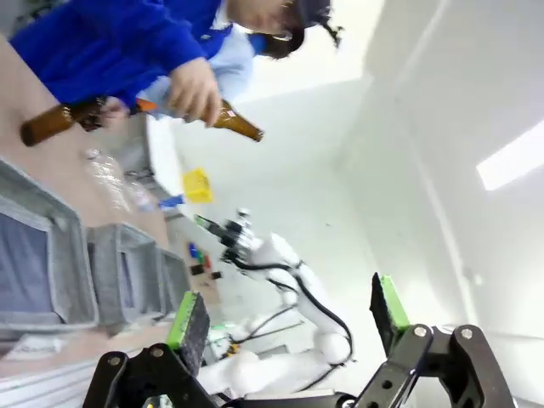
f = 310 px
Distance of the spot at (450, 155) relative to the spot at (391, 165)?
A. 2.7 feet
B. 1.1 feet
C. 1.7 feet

A. 2.7 feet

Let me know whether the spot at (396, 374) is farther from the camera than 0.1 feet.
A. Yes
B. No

A. Yes

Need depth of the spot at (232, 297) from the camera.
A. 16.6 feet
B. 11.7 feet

B. 11.7 feet

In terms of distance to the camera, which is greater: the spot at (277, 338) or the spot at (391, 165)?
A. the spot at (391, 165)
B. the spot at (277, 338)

B. the spot at (277, 338)

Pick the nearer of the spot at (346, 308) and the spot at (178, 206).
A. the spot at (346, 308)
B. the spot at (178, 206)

B. the spot at (178, 206)

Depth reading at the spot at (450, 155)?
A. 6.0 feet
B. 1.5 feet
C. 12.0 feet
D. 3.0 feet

A. 6.0 feet

